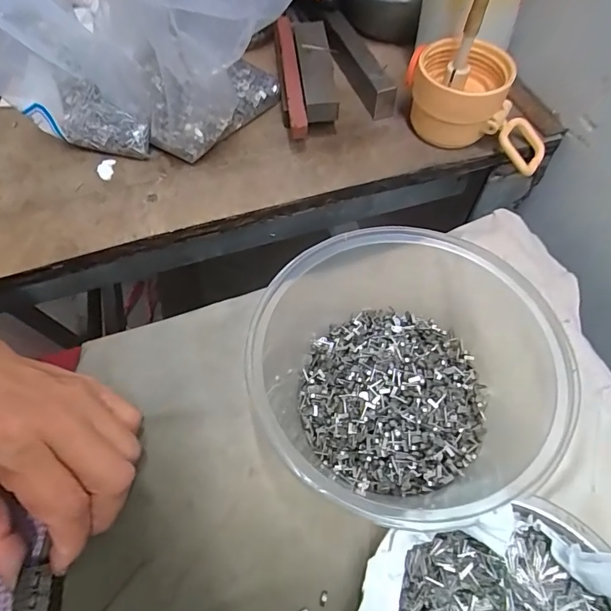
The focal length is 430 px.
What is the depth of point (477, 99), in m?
0.27
